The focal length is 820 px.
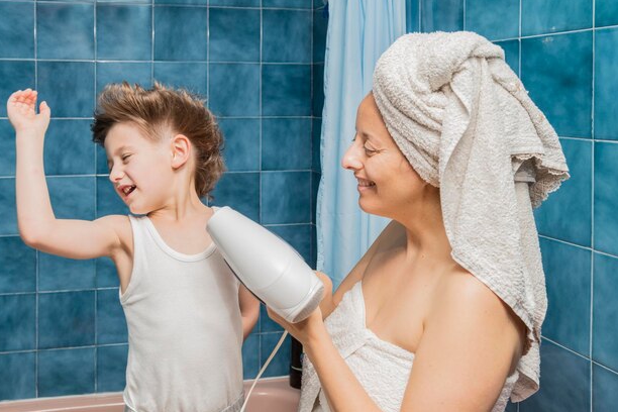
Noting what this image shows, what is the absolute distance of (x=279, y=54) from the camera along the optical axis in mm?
3179

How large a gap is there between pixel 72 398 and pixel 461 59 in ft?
7.71

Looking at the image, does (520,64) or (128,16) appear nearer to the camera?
(520,64)

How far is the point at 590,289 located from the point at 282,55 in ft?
5.82

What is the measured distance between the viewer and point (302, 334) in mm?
1272

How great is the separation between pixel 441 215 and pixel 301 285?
0.82 ft

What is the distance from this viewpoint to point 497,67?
121cm

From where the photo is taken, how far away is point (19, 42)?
9.51 feet

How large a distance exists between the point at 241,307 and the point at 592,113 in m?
0.87

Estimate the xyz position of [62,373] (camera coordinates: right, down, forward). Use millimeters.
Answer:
(-911, 616, 3042)

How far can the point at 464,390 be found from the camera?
115 centimetres

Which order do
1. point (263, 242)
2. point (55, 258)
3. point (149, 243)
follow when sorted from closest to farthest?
point (263, 242)
point (149, 243)
point (55, 258)

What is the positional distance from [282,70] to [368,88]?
88cm

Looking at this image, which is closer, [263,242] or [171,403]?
[263,242]

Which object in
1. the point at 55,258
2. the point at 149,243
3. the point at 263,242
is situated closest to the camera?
the point at 263,242

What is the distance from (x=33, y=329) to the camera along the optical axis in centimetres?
299

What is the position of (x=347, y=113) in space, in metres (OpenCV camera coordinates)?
(0.11, -0.27, 2.41)

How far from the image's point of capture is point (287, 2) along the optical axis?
3165 millimetres

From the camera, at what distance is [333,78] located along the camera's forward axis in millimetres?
2488

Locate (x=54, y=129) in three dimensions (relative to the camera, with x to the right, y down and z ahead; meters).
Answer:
(-0.92, -0.27, 2.96)

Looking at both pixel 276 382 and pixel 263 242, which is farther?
pixel 276 382

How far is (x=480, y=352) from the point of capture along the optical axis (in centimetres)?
115

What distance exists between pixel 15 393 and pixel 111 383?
340 mm
